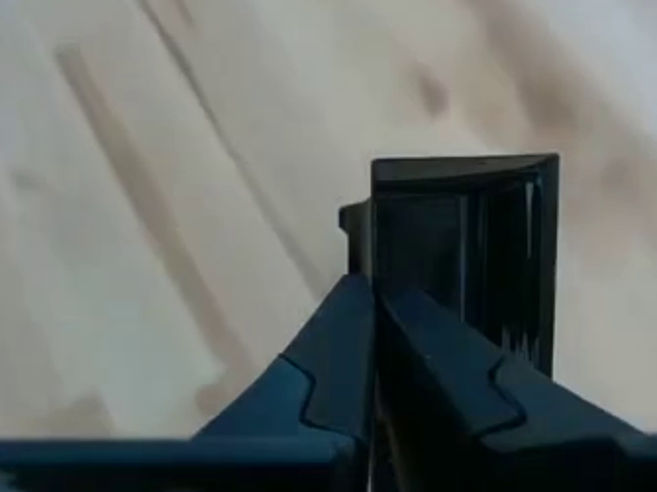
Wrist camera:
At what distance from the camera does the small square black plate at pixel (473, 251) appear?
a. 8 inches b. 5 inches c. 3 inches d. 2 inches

b

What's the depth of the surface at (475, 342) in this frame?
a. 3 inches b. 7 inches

a

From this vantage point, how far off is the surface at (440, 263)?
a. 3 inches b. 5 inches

b

